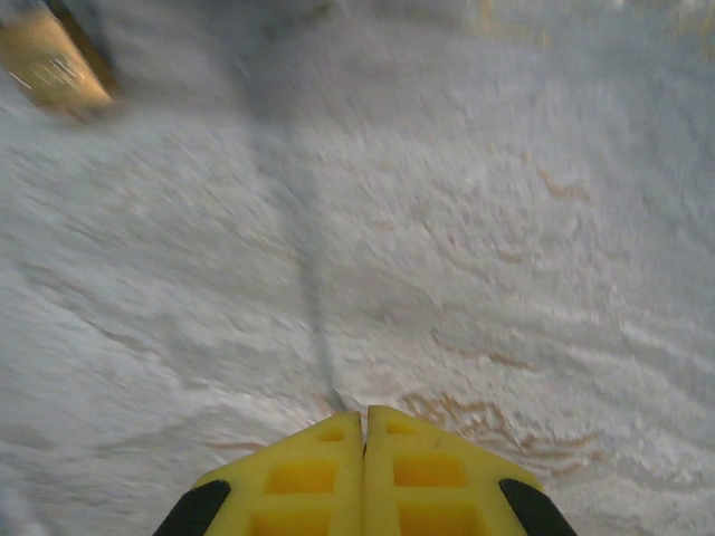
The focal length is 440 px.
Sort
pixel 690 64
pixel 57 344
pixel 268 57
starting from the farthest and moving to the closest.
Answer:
pixel 57 344 > pixel 268 57 > pixel 690 64

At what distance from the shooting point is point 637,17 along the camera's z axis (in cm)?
10.7

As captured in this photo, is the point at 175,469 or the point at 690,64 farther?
the point at 175,469

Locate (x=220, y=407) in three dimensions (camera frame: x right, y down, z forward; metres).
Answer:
(-0.043, 0.044, 0.137)

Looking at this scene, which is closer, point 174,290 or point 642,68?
point 642,68

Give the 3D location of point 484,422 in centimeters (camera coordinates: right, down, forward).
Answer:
(3.4, 4.2, 11.7)

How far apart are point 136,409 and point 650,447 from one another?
0.496ft

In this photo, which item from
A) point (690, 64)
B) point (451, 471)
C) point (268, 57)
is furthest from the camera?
point (268, 57)

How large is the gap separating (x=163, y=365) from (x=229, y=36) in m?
0.107

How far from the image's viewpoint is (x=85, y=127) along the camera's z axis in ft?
0.485

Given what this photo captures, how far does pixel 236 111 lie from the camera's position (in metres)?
0.134

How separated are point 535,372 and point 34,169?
0.584 ft

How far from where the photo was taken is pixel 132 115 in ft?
0.470

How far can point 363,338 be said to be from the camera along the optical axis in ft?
0.410

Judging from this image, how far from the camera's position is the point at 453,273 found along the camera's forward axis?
0.119 meters

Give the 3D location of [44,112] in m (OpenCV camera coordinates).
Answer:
(-0.111, -0.055, 0.152)

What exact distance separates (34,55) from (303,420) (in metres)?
0.134

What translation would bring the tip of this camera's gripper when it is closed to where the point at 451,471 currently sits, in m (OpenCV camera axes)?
(0.014, -0.003, -0.023)

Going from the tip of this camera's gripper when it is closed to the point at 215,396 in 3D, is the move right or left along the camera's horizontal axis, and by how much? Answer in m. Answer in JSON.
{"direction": "left", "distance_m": 0.046}

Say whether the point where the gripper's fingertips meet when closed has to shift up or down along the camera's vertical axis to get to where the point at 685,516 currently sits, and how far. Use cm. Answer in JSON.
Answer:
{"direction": "down", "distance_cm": 2.5}

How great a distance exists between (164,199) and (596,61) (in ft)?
0.427

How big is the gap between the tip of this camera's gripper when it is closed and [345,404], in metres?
0.034

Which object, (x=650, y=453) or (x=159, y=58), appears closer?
(x=650, y=453)

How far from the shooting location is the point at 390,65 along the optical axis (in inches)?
4.81

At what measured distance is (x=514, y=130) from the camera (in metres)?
0.114

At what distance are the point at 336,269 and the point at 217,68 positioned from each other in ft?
0.242

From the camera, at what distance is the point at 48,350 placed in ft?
0.502
